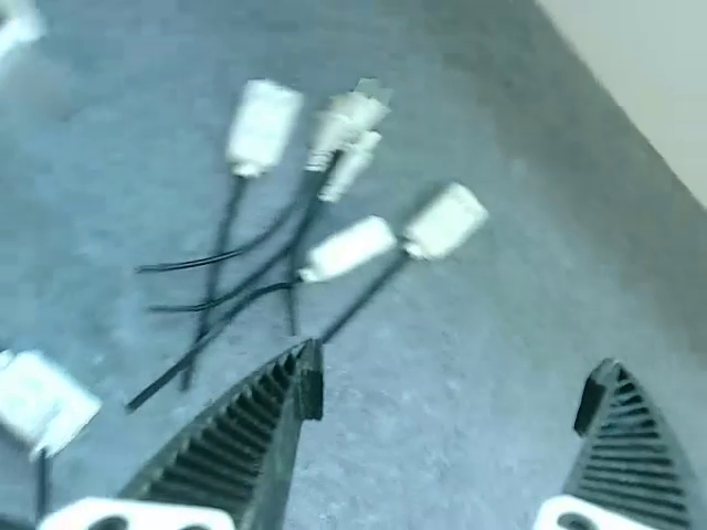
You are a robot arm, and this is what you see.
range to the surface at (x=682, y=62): 348 millimetres
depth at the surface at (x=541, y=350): 350 millimetres
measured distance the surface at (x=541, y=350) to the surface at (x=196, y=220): 247 millimetres
